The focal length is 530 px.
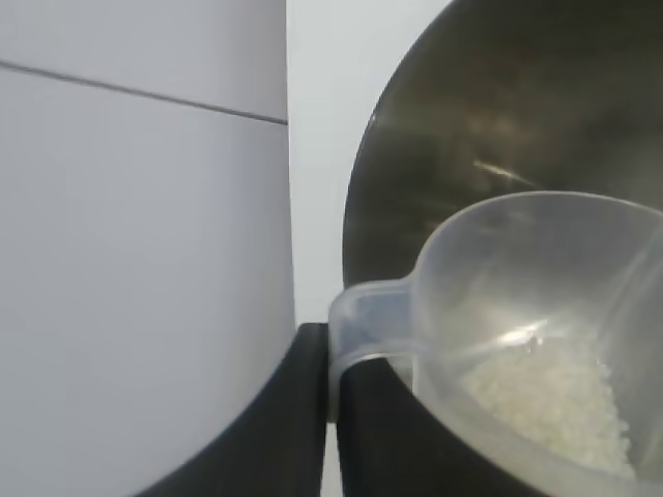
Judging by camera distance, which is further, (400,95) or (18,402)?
(18,402)

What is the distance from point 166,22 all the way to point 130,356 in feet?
0.997

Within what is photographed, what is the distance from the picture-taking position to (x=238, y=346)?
517 millimetres

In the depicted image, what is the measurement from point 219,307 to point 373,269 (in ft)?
0.921

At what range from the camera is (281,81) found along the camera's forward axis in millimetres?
577

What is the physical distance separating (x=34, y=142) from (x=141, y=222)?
0.101m

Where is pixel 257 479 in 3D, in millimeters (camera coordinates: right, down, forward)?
(-9, 29, 63)

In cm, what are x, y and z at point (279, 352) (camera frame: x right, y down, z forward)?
(-6.0, 12.0, 54.6)

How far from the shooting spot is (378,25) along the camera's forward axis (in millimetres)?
385

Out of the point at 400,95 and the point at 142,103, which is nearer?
the point at 400,95

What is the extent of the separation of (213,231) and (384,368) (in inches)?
17.15

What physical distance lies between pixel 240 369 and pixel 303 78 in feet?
0.908

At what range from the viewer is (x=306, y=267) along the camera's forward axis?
0.436 metres

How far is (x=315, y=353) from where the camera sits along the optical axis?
0.102 metres

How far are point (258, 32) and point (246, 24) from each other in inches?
0.61

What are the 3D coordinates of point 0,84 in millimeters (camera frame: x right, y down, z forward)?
(-257, -115, 412)

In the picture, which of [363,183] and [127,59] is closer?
[363,183]

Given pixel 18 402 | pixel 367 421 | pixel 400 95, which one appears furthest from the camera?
pixel 18 402

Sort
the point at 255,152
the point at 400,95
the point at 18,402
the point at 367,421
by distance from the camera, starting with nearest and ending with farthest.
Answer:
the point at 367,421 → the point at 400,95 → the point at 18,402 → the point at 255,152

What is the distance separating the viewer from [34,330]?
1.354 ft

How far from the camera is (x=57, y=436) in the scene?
1.359 feet

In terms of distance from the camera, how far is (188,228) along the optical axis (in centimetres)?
49.5

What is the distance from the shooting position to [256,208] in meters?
0.545
